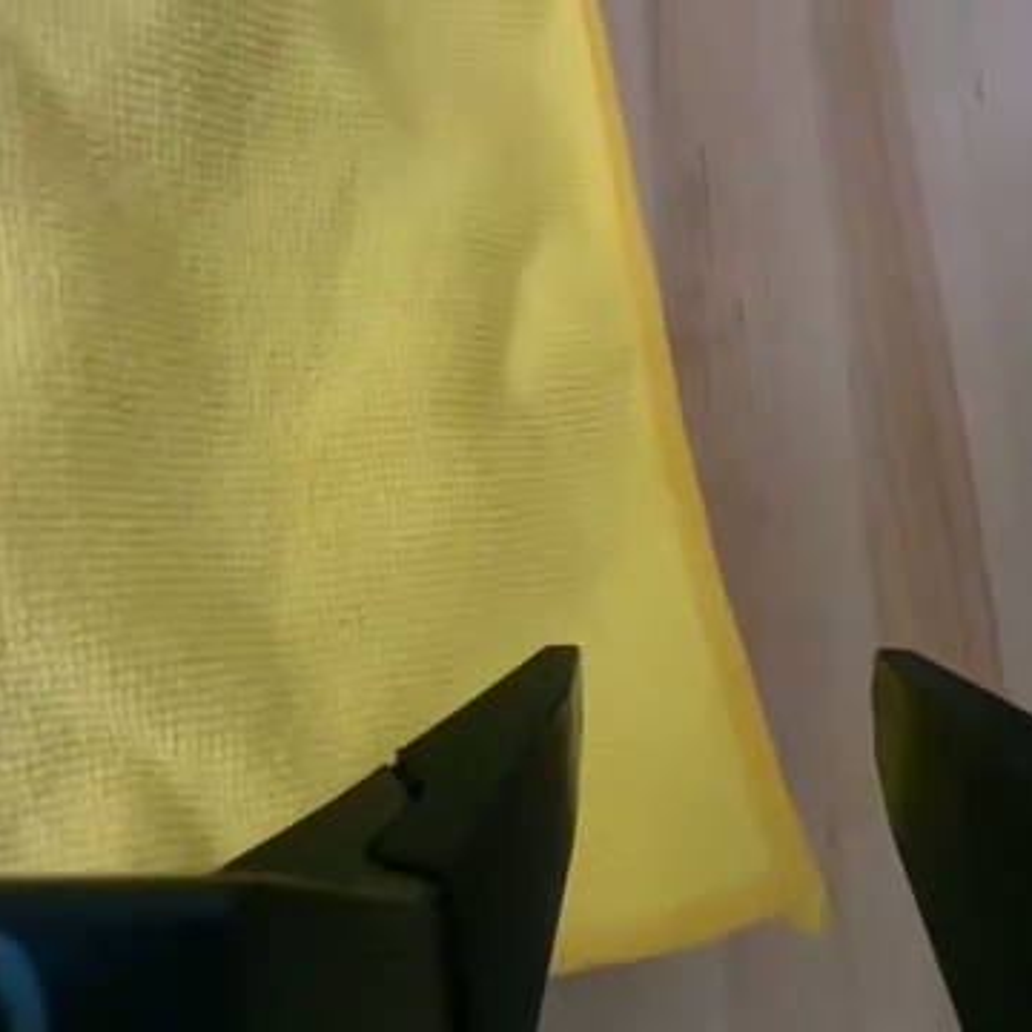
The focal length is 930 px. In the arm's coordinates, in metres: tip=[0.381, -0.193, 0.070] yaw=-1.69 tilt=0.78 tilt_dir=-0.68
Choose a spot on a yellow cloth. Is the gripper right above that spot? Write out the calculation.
Yellow cloth: at (207, 448)
Where the gripper would land: (552, 720)
Offset right in the image ≈ -0.059 m
Offset up in the image ≈ 0.037 m
Image right, in the arm's axes = (cos(yaw), sin(yaw)) = (cos(-1.69), sin(-1.69)) = (-0.119, -0.993)
Image up, in the arm's axes = (-sin(yaw), cos(yaw)) = (0.993, -0.119)
Move = offset right × image right + offset up × image up = -0.059 × (-0.119, -0.993) + 0.037 × (0.993, -0.119) = (0.044, 0.054) m
Goal = tip + move = (0.381, -0.193) + (0.044, 0.054) = (0.425, -0.139) m
Distance to move = √(0.044² + 0.054²) = 0.070 m
Lined up (within 0.02 m)? 0.070 ≥ 0.02, so no
